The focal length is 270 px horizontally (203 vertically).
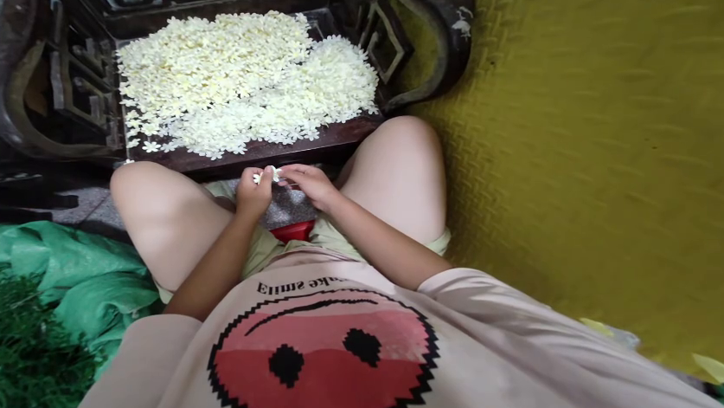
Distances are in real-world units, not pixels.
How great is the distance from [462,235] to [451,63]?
1.182 ft

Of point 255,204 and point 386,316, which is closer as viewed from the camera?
point 386,316

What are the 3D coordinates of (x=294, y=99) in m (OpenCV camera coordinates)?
(-0.132, -0.280, 0.511)

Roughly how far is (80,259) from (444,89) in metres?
0.69

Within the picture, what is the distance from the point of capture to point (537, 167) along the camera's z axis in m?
0.36

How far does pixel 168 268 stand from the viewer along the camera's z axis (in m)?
0.34

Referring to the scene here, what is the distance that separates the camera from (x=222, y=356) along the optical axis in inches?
8.72

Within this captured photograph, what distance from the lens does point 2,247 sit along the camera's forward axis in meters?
0.34

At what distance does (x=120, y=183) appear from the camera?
32.4 cm

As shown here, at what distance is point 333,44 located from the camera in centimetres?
55.2

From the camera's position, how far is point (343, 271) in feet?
1.21

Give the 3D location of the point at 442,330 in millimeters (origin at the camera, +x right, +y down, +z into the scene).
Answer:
(53, 121, 244)

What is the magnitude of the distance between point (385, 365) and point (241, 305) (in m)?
0.16

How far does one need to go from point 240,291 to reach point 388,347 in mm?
165

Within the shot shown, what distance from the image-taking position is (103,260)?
404 mm

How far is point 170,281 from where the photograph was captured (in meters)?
0.35

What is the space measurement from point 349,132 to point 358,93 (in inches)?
4.32

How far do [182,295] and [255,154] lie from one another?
352mm

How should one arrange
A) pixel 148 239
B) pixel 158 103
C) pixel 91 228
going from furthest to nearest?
1. pixel 91 228
2. pixel 158 103
3. pixel 148 239

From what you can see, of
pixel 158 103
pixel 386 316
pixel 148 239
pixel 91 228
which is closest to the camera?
pixel 386 316

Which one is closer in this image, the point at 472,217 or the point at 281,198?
the point at 472,217

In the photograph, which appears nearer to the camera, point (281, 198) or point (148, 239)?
point (148, 239)

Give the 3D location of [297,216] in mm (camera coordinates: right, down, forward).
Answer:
(-202, 51, 845)
